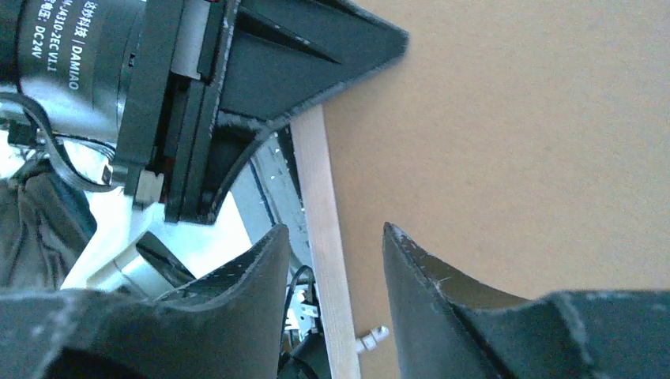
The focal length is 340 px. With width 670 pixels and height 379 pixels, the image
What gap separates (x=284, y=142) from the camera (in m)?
0.442

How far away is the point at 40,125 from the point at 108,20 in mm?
44

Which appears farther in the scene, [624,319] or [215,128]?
[215,128]

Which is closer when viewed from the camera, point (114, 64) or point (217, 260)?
point (114, 64)

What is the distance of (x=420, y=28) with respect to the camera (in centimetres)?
17.0

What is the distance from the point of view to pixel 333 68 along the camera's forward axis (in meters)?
0.144

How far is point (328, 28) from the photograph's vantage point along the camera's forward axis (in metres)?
0.142

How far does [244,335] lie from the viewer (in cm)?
7.5

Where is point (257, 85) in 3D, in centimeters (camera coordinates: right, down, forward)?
(-3.1, -4.0, 13.0)

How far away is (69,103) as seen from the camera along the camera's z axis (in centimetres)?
11.6

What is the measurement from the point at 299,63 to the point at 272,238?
0.071 meters

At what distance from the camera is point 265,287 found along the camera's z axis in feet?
0.310

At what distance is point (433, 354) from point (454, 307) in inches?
0.72

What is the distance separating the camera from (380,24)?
15.2cm

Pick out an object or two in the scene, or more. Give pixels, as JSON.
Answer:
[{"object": "plain brown backing board", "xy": [513, 158]}]

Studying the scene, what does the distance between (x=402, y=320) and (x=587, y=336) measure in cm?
7.7

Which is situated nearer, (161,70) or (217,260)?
(161,70)

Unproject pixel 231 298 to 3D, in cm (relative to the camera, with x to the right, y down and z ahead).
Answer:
(-2.2, 2.2, 7.0)
